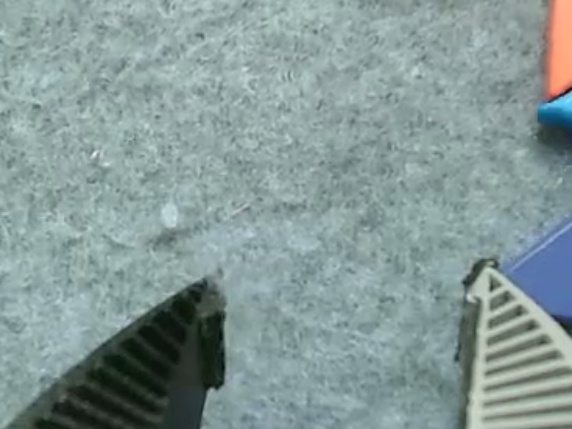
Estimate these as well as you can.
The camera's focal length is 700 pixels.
Find the distance between point 276,16 and the camera.
(A) 52.7 cm
(B) 16.1 cm
(C) 29.1 cm
(D) 8.9 cm
=> (B) 16.1 cm
how much further back is point 91,312 compared to point 505,418
(A) 3.9 cm
(B) 7.5 cm
=> (B) 7.5 cm
From point 505,418, how far is point 309,70?
(A) 4.7 cm
(B) 2.3 cm
(C) 9.3 cm
(D) 1.2 cm
=> (C) 9.3 cm
distance camera point 111,397
(A) 14.6 cm
(B) 9.7 cm
=> (B) 9.7 cm
Less than 24 cm between the lens and point 388,258?
(A) Yes
(B) No
=> (A) Yes
